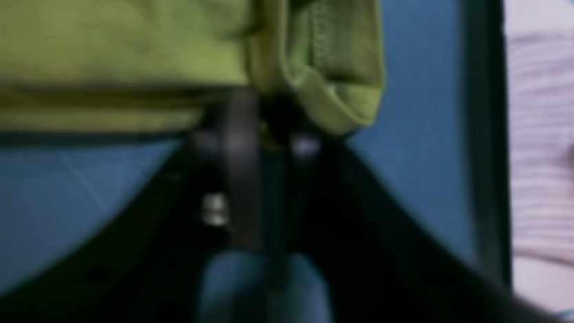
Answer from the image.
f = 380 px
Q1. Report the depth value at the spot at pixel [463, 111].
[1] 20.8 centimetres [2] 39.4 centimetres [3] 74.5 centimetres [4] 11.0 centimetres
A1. 4

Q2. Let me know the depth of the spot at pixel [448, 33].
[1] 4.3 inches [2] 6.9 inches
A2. 1

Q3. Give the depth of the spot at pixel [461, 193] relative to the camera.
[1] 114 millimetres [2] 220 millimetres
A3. 1

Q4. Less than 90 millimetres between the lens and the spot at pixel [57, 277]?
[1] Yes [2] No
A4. 1

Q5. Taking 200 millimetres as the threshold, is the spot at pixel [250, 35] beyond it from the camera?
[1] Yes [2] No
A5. 2

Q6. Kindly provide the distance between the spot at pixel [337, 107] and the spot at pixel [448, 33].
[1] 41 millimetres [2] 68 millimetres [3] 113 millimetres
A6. 1

